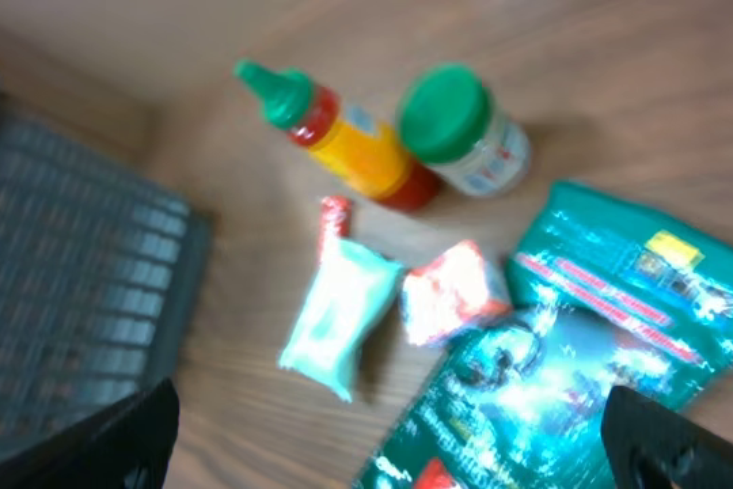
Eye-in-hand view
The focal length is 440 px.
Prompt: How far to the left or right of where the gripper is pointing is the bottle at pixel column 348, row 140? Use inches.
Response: left: 1.2 in

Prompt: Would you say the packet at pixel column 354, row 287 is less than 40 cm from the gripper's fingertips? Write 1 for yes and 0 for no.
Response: 1

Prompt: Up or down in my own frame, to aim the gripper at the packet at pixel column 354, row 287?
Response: down

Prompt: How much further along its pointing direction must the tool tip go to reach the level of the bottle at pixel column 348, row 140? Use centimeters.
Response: roughly 23.7 cm

